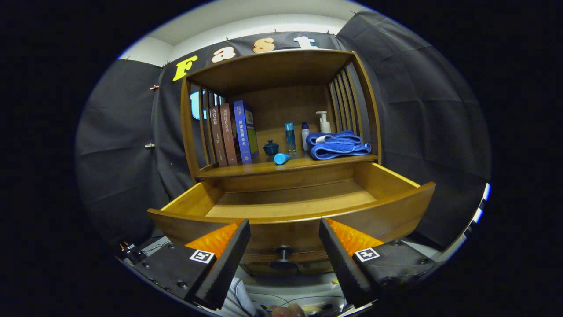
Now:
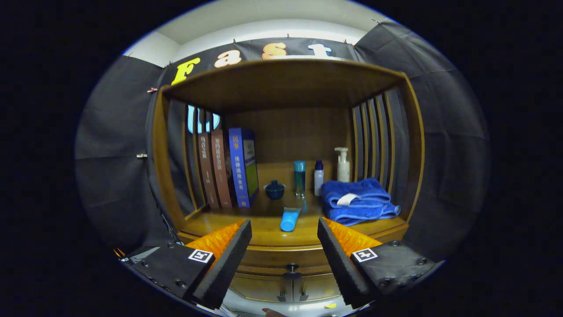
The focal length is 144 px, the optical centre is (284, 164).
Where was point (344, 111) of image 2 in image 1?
[323, 86]
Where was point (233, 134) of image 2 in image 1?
[237, 105]
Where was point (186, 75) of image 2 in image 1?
[186, 71]
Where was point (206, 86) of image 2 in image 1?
[213, 74]
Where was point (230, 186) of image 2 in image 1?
[235, 144]
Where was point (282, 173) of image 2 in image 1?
[276, 136]
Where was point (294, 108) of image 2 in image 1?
[283, 87]
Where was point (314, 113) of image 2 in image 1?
[299, 89]
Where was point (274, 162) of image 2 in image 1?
[270, 130]
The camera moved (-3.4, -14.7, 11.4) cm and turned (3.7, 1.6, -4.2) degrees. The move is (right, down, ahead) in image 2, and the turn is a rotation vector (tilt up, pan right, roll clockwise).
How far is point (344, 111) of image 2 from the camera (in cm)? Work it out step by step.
In image 1: (323, 86)
Lens distortion: too large to triangulate
Estimated depth ≈ 55.2 cm
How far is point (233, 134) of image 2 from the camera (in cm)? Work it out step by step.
In image 1: (237, 105)
Lens distortion: too large to triangulate
Estimated depth ≈ 40.8 cm
